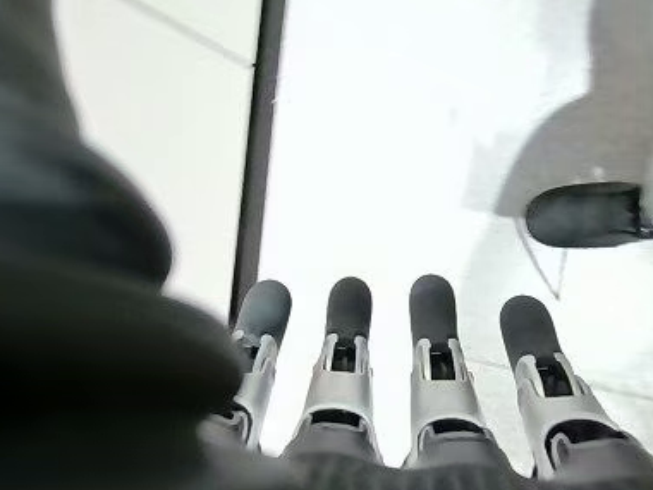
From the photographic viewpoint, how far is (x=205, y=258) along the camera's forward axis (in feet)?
1.624

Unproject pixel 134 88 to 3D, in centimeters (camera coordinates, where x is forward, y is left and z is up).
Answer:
(38.9, 13.8, 11.2)

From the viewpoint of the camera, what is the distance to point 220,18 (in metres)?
0.453

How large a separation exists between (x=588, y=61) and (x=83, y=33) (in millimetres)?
434

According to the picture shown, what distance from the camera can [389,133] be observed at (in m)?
0.576

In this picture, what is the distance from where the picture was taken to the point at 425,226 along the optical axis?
0.561 meters

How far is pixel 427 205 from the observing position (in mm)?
560

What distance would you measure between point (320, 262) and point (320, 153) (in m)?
0.125

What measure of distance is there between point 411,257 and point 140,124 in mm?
305

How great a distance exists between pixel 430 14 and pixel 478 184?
0.184 m

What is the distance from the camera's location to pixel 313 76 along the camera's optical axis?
23.94 inches

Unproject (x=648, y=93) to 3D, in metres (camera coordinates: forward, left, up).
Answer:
(0.478, -0.297, 0.138)

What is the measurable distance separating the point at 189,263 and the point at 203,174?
8.2cm

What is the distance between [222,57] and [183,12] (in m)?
0.053

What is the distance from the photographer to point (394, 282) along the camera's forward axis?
0.573 metres

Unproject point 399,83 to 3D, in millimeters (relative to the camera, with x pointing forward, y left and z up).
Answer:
(571, -79, 172)

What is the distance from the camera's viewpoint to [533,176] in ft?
1.699

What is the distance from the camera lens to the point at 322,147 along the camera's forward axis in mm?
605
